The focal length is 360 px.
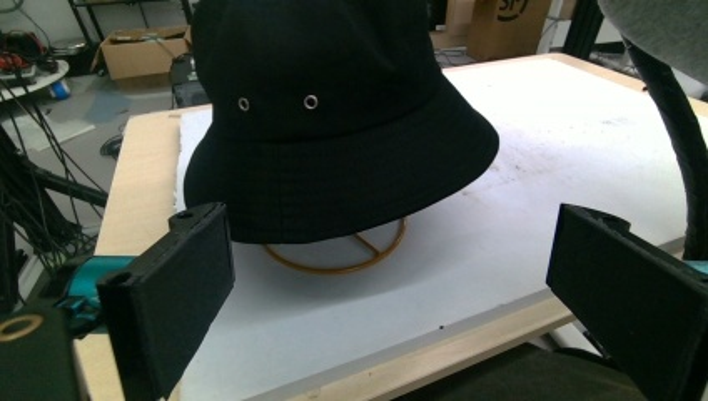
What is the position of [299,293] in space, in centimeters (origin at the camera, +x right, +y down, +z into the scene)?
(-4.8, 8.1, 31.9)

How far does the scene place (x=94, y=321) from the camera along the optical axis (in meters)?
0.061

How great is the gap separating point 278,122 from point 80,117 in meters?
2.467

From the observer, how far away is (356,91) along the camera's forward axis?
0.758 feet

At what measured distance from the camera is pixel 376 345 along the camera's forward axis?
0.281 metres

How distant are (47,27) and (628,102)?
3520 mm

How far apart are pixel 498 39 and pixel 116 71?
8.486 ft

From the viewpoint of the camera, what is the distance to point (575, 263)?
0.286ft

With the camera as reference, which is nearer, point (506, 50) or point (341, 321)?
point (341, 321)

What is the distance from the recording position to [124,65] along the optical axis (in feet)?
7.559

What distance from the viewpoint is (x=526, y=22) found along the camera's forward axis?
2.518 meters

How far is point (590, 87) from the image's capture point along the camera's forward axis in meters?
0.674

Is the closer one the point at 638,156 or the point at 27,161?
the point at 638,156

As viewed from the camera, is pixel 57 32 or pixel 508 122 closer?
pixel 508 122

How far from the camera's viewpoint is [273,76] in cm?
22.2

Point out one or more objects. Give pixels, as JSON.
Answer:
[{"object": "wooden ring stand", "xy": [338, 251]}]

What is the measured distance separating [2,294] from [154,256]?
144.0 cm

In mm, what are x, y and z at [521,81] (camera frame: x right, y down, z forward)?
(326, -233, 703)
